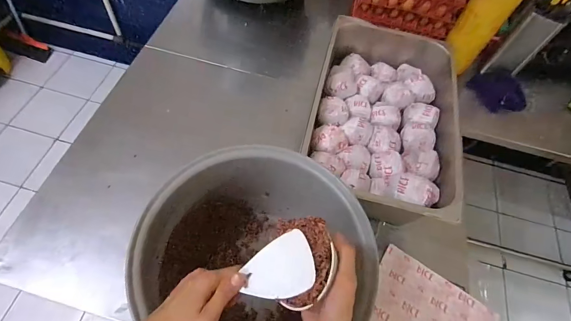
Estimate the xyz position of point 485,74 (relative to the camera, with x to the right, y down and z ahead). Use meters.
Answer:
(0.630, -0.274, 1.036)

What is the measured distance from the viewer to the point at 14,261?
0.608 meters

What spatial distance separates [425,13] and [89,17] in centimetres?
212.9

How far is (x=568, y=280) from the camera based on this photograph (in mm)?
1565

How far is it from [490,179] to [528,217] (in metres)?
0.258

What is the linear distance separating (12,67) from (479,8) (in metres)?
2.561

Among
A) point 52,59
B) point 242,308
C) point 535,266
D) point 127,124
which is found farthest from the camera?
point 52,59

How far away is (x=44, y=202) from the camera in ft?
2.094

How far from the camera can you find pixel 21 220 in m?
0.620

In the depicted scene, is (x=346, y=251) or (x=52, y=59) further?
(x=52, y=59)

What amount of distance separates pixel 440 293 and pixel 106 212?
74.8cm

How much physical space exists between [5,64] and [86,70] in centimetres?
49.3

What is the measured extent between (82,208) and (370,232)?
596 mm

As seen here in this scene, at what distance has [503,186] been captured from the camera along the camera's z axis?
5.942ft

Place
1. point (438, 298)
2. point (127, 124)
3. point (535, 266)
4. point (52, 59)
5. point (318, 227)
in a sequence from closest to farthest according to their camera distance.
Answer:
point (318, 227) < point (438, 298) < point (127, 124) < point (535, 266) < point (52, 59)

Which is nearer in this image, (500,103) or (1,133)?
(500,103)

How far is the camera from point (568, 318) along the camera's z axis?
1640 millimetres

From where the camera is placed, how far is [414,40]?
0.938 meters

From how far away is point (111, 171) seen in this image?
2.354 feet

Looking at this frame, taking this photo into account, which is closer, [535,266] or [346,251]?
[346,251]

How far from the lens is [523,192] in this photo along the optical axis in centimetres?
177.9

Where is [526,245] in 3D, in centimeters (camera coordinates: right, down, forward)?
(126.0, 44.6, 173.7)

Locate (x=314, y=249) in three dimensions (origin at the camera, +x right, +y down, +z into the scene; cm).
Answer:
(3.2, 9.9, 35.7)
